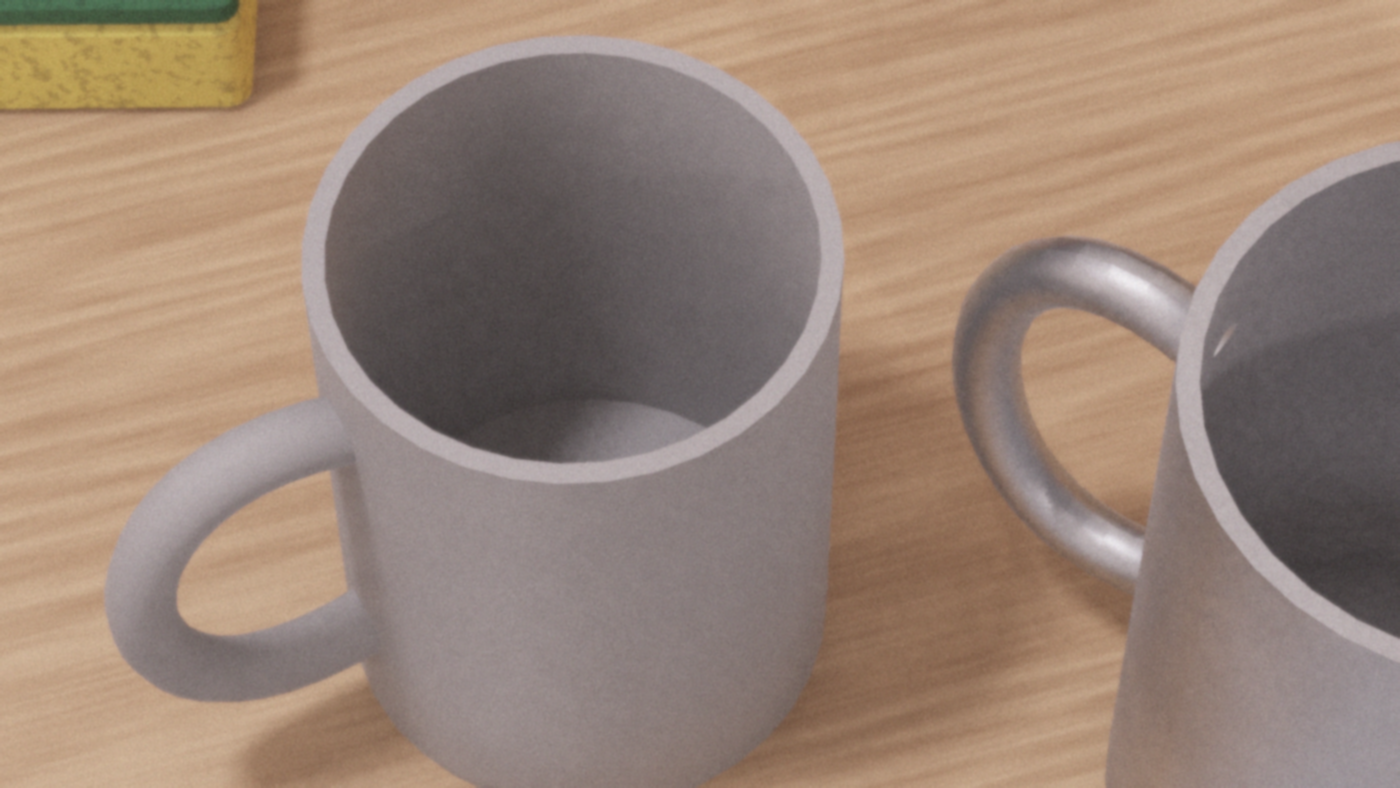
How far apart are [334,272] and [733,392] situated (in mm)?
86

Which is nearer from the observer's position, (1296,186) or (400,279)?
(1296,186)

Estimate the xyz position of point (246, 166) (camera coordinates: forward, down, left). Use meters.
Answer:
(0.675, -0.037, 0.074)

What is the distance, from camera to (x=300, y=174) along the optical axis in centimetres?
67.4

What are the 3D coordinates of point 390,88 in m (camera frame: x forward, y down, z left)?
(0.684, -0.051, 0.051)

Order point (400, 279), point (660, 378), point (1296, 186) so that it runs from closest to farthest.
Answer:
point (1296, 186), point (400, 279), point (660, 378)

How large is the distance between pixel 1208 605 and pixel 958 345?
7.0cm

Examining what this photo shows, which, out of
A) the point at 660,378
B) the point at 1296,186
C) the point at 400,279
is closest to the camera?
the point at 1296,186

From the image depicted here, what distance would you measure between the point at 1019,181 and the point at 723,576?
13.2cm

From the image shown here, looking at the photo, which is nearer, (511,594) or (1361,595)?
(511,594)

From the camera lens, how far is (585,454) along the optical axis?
64.1 cm

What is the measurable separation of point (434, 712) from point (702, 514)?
0.073 meters

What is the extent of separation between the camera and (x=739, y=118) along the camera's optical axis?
0.569 m

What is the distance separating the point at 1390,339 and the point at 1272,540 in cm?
5.2

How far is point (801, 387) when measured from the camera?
1.787 ft

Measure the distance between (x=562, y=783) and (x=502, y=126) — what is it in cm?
9.8

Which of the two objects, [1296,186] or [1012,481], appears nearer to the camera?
[1296,186]

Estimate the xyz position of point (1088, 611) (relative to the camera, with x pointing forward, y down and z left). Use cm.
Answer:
(63.0, 3.3, -5.9)

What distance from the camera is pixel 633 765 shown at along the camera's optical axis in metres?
0.602

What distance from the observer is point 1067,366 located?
0.654 m

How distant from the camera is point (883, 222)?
669 millimetres

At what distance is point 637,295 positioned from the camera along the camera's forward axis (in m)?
0.620

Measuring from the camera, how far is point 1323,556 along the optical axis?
0.629m
